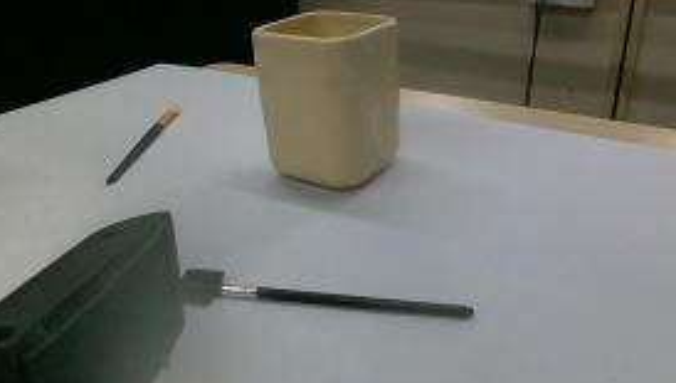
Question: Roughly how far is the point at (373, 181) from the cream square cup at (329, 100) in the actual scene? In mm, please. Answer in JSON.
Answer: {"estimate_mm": 81}

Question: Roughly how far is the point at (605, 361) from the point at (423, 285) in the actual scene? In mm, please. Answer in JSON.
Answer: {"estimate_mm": 99}

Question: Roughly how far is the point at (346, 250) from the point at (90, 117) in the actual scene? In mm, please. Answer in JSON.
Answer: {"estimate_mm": 374}

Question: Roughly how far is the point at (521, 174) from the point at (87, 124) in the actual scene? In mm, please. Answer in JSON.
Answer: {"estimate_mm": 421}

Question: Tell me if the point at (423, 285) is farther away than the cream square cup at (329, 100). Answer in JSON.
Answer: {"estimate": false}

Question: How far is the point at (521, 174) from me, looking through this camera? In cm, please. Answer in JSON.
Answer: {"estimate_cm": 39.7}

